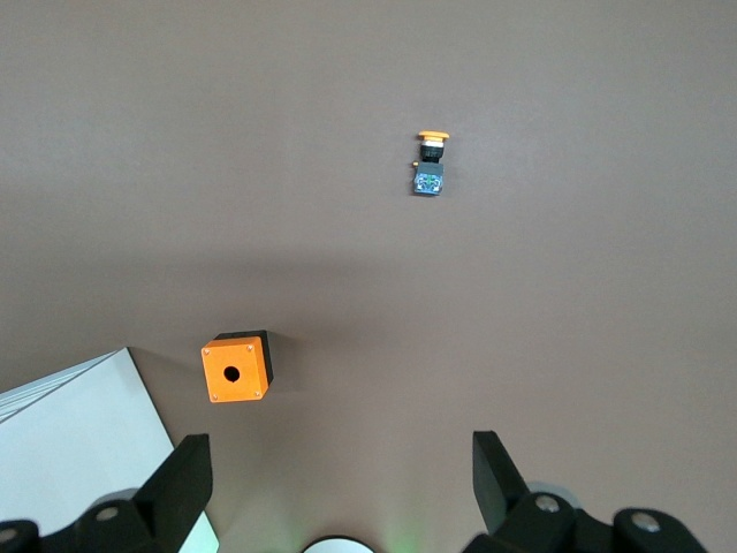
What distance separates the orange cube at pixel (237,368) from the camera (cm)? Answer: ~58.3 cm
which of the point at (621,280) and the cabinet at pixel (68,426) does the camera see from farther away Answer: the point at (621,280)
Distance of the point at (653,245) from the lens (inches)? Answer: ~23.4 in
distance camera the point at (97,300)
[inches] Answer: ~25.3 in
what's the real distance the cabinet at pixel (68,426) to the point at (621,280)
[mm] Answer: ~711 mm
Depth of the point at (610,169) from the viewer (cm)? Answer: ~57.8 cm
